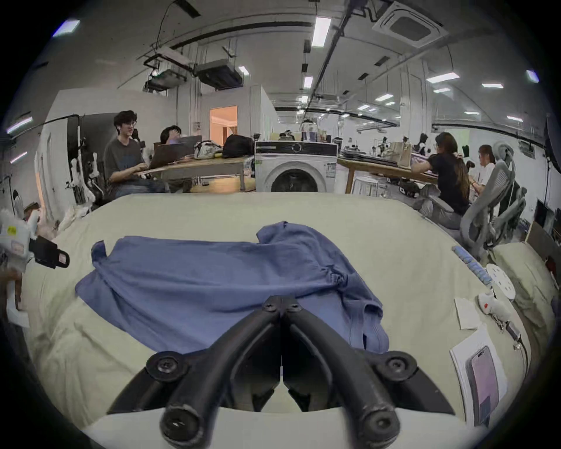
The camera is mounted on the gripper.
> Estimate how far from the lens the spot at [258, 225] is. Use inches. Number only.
20.5
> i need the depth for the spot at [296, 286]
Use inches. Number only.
10.6
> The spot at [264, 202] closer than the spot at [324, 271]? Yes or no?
No
